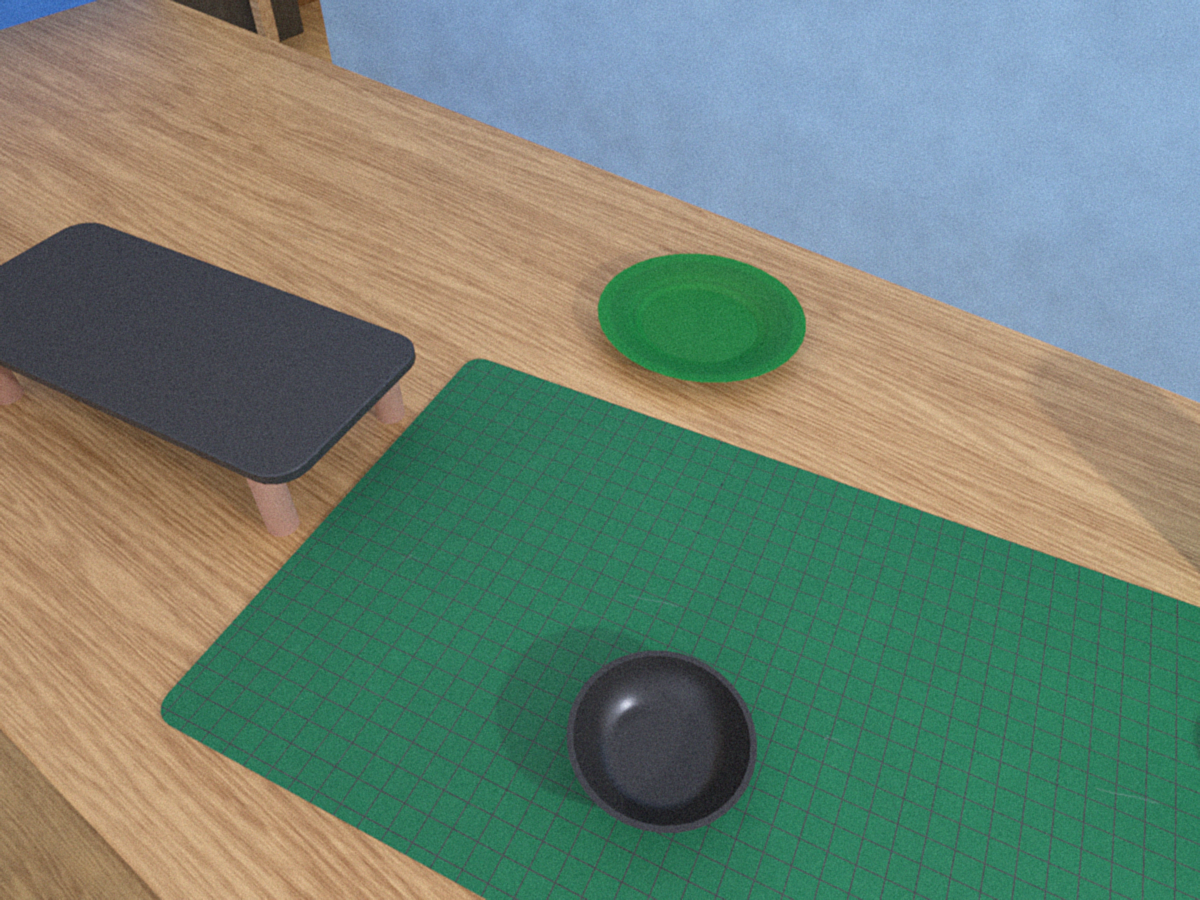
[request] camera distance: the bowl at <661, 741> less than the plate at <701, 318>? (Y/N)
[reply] Y
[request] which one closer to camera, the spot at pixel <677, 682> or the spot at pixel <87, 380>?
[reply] the spot at pixel <677, 682>
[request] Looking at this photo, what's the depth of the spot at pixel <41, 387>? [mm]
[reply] 574 mm
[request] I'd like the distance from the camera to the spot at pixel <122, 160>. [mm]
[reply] 781 mm
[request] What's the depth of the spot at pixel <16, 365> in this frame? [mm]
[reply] 496 mm
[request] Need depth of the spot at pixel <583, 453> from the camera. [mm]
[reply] 544 mm
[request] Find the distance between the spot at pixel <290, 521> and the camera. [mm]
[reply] 491 mm
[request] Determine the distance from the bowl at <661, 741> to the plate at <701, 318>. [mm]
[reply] 333 mm
